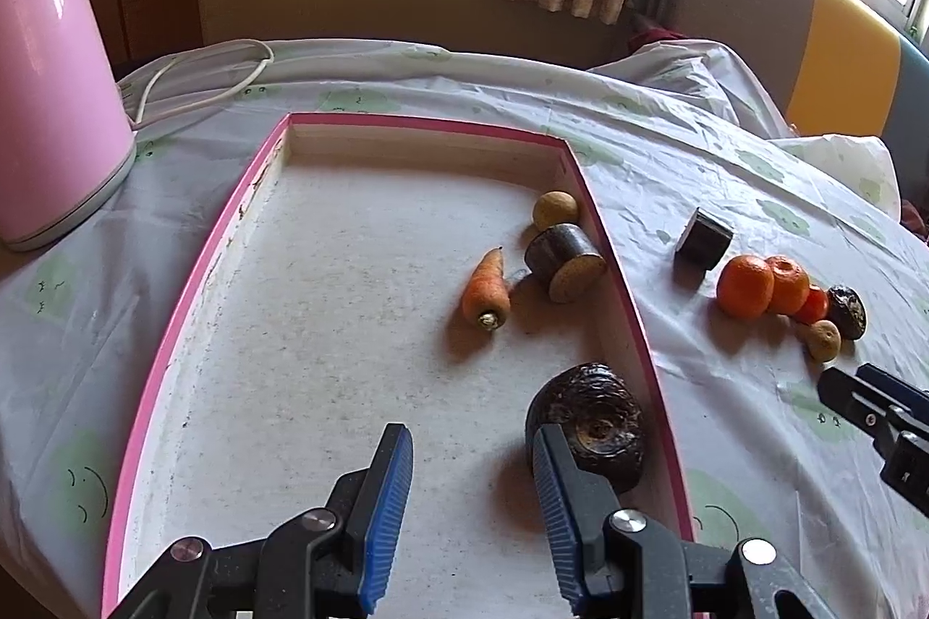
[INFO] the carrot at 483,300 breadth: 19 millimetres.
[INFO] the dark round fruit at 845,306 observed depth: 240 millimetres.
